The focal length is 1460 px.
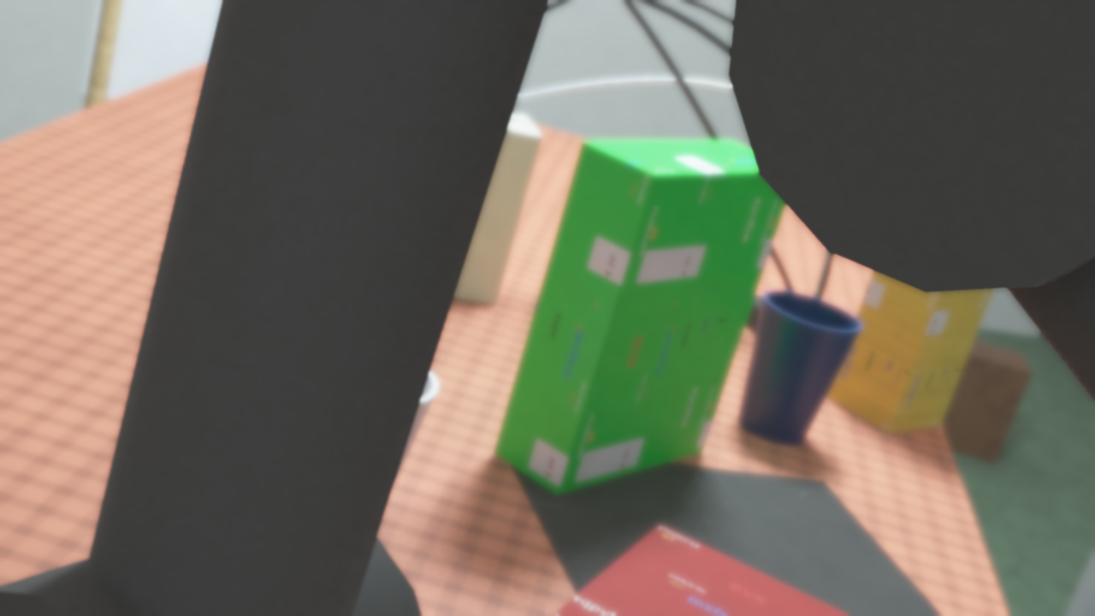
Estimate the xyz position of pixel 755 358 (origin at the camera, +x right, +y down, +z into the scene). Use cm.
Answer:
(15.6, 3.7, 109.0)

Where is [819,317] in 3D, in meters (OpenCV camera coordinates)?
(0.209, 0.008, 1.122)

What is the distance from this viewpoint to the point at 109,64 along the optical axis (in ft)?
6.601

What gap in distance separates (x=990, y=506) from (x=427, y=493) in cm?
266.5

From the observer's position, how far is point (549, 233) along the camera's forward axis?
1.456 metres

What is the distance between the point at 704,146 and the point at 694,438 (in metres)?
0.207

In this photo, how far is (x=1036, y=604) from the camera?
9.421 ft

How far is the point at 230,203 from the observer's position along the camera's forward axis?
0.979ft

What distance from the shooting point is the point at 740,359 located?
1.254 metres

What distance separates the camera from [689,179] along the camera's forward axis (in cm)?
87.6

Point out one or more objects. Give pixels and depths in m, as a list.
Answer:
- box [638, 310]: 0.896 m

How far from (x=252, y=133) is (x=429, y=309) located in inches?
2.14

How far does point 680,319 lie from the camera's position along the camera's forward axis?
93.9 cm

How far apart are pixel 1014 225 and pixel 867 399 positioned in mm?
972

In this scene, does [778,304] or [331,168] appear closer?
[331,168]

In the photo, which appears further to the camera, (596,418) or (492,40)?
(596,418)

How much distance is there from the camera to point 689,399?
39.12 inches

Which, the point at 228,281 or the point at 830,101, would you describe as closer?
the point at 830,101
